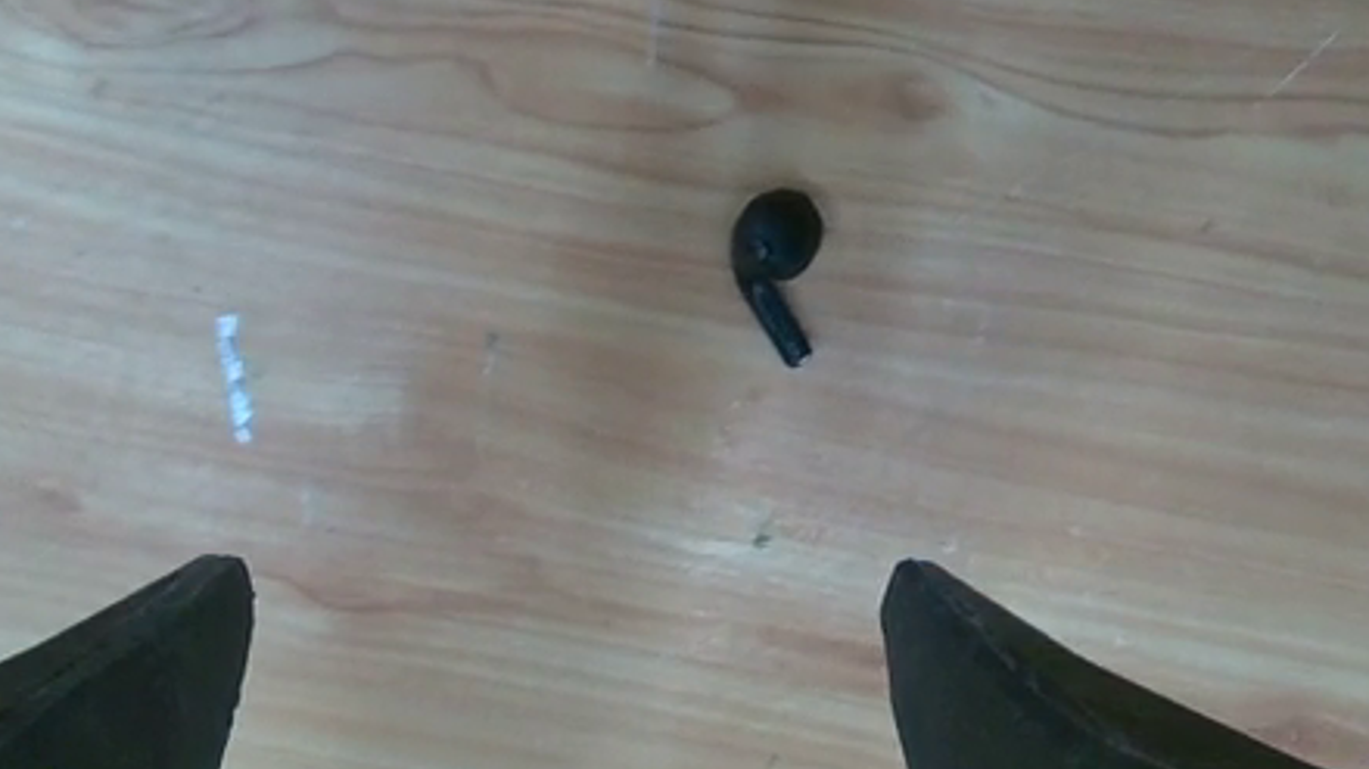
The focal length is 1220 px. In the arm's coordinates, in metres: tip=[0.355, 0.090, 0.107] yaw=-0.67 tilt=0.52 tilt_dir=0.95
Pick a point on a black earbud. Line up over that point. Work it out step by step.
Black earbud: at (773, 241)
Going straight down, the gripper lands at: (595, 380)
Offset right in the picture ≈ 0.031 m
Offset up in the picture ≈ 0.030 m
Picture right, in the arm's axes = (cos(yaw), sin(yaw)) = (cos(-0.67), sin(-0.67)) = (0.784, -0.621)
Picture up, in the arm's axes = (-sin(yaw), cos(yaw)) = (0.621, 0.784)
Move = offset right * picture right + offset up * picture up = 0.031 * (0.784, -0.621) + 0.030 * (0.621, 0.784) = (0.043, 0.004) m
Goal = tip + move = (0.355, 0.090) + (0.043, 0.004) = (0.398, 0.094) m
Length of the move = sqrt(0.043^2 + 0.004^2) = 0.043 m
Lined up before moving (within 0.02 m)? 0.043 >= 0.02, so no
